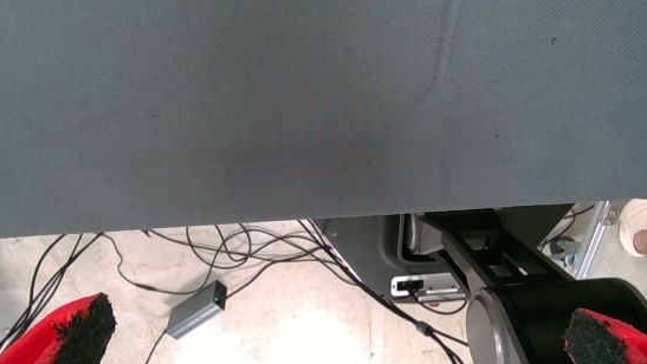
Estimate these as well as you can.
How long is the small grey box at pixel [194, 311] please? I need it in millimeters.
240
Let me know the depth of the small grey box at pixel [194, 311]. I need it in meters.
1.404
